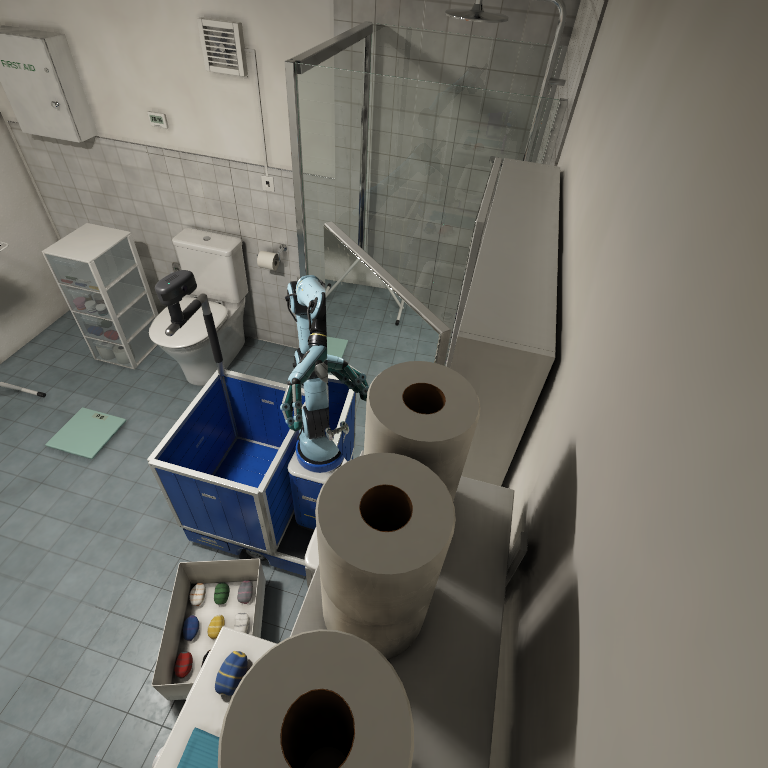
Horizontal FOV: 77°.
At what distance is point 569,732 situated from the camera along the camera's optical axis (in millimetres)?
315

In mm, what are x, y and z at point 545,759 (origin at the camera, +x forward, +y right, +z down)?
(345, 117, 271)

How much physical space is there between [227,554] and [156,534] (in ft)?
1.24

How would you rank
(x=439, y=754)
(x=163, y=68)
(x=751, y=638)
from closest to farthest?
(x=751, y=638), (x=439, y=754), (x=163, y=68)

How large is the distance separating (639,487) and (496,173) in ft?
3.06

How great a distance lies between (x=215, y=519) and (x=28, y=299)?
2314 millimetres

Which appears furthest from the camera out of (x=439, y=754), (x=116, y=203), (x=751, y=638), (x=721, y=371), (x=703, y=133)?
(x=116, y=203)

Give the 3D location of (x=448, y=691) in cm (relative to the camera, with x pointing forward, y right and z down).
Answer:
(46.2, 6.2, 29.7)

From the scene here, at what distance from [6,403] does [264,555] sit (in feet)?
6.49

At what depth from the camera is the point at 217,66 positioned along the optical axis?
222.7 cm

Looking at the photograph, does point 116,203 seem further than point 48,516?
Yes

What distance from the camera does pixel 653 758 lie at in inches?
8.49

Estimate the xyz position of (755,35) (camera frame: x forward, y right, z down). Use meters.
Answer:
(0.286, 0.222, -0.209)

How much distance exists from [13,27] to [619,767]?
3.51 meters

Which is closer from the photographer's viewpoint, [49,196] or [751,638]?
[751,638]

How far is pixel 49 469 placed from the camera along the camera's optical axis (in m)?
2.57

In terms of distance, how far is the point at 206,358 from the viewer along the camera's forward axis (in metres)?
2.90

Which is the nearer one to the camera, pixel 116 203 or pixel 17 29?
pixel 17 29

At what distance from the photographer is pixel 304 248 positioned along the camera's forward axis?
178.1cm

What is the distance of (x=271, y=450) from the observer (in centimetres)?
250.5

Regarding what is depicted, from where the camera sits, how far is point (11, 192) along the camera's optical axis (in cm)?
291.1

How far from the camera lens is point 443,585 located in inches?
21.02

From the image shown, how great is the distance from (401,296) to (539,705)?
513 millimetres
